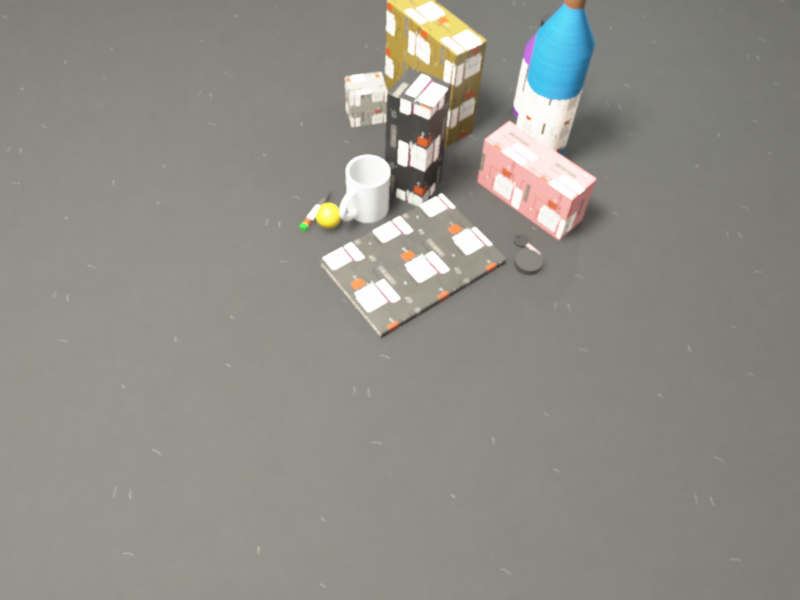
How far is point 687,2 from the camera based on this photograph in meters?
1.604

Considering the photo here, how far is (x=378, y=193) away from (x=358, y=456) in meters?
0.409

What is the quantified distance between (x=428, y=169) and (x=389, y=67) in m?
0.259

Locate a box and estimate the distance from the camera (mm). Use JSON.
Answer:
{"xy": [535, 180], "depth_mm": 1188}

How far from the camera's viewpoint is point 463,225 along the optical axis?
4.028ft

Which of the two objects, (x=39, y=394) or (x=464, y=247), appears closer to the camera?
(x=39, y=394)

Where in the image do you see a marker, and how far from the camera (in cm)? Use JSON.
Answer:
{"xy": [313, 213], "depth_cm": 123.3}

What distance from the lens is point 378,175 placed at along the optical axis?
1235 millimetres

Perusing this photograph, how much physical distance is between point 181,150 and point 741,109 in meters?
1.011

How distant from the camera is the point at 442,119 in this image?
1.157 metres

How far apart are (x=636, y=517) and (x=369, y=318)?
0.448 m

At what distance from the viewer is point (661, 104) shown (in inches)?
56.07

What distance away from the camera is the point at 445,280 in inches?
45.89

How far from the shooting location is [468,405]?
3.488ft

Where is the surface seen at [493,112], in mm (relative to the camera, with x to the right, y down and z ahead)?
(169, -338, 1396)

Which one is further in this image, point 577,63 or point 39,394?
point 577,63

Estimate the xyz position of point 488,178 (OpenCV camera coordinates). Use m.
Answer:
(0.145, -0.200, 1.271)

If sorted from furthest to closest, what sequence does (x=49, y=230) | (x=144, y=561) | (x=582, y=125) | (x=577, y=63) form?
(x=582, y=125) → (x=49, y=230) → (x=577, y=63) → (x=144, y=561)

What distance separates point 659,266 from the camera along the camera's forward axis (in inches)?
47.69
